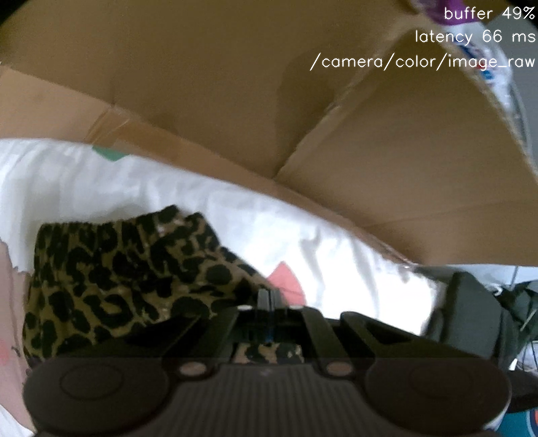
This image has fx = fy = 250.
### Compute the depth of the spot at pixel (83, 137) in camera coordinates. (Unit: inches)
That's 6.4 in.

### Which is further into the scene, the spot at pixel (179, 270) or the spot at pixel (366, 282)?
the spot at pixel (366, 282)

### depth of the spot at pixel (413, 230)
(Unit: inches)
The camera is 9.7 in from the spot at pixel (413, 230).

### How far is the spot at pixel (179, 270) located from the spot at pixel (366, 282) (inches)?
Around 6.8 in.

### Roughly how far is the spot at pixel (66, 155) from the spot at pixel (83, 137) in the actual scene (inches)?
It comes to 1.2 in.

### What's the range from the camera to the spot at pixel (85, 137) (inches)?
Roughly 6.5 in.

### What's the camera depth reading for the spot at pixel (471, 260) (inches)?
9.4 in or so.

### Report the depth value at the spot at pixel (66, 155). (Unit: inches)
Maybe 5.6 in.

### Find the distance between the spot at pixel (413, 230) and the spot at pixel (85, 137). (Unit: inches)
My estimate is 13.5 in.

